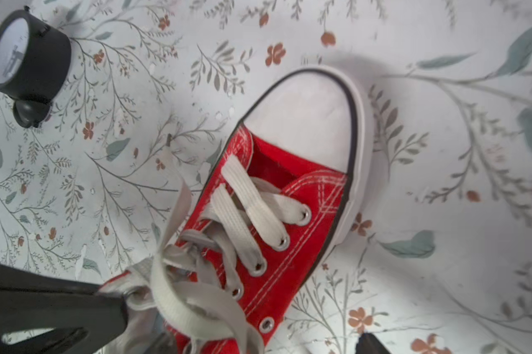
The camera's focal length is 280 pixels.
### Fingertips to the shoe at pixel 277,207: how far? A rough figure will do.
Measured at the fingertips, my distance to the shoe at pixel 277,207 is 6 centimetres.

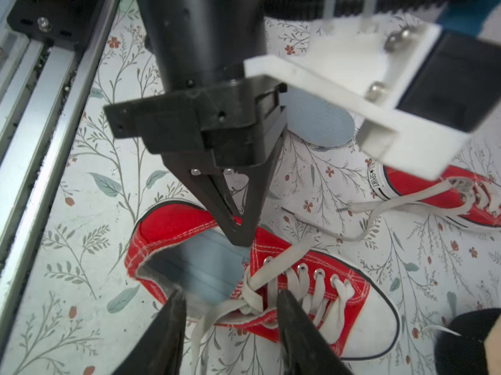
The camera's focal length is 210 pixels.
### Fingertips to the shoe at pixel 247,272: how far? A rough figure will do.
Measured at the fingertips, my distance to the shoe at pixel 247,272 is 6 centimetres.

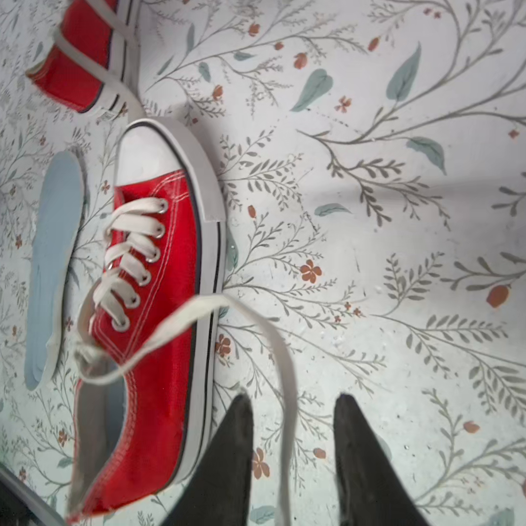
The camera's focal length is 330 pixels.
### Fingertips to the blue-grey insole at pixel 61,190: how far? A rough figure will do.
Measured at the fingertips, my distance to the blue-grey insole at pixel 61,190 is 39 centimetres.

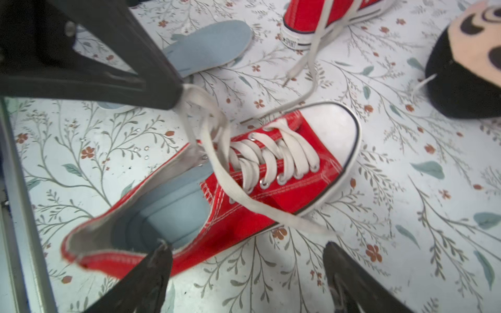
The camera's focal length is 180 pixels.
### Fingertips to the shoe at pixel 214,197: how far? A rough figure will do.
Measured at the fingertips, my distance to the shoe at pixel 214,197 is 4 centimetres.

